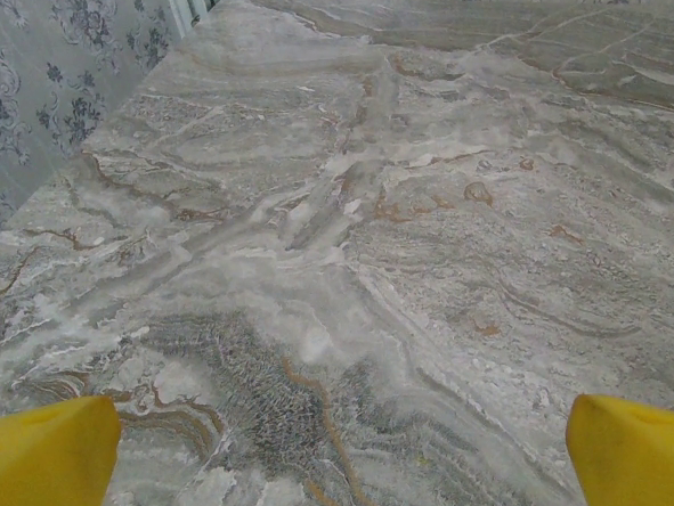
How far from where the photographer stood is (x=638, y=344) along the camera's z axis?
16.2 cm

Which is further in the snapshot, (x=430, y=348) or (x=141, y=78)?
(x=141, y=78)

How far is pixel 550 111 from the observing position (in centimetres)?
25.6

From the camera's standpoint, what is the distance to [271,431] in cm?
15.3

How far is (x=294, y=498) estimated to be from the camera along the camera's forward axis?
0.456ft

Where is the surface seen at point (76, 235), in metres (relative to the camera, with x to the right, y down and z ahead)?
(-0.131, -0.009, 0.222)

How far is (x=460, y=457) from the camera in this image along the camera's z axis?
0.143 meters

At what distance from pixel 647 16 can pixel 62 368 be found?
0.419 meters

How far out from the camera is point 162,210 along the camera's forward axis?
0.229 meters

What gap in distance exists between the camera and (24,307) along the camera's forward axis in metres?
0.196

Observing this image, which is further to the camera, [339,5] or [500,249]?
[339,5]

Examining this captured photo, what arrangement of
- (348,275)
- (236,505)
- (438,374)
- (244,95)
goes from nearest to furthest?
1. (236,505)
2. (438,374)
3. (348,275)
4. (244,95)

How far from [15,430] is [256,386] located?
0.309 feet

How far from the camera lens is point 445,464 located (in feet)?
0.466

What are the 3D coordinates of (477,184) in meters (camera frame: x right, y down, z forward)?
(0.070, -0.034, 0.222)

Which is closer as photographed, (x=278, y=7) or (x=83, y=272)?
(x=83, y=272)

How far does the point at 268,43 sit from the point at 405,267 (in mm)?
234

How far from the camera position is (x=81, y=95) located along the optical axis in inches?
13.46

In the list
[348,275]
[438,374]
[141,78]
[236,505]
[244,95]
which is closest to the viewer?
[236,505]

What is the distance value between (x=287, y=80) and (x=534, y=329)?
0.734 ft

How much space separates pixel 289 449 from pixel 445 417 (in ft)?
0.176

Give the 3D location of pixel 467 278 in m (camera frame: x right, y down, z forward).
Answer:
(0.054, 0.011, 0.187)

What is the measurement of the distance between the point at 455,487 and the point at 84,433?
0.107 meters
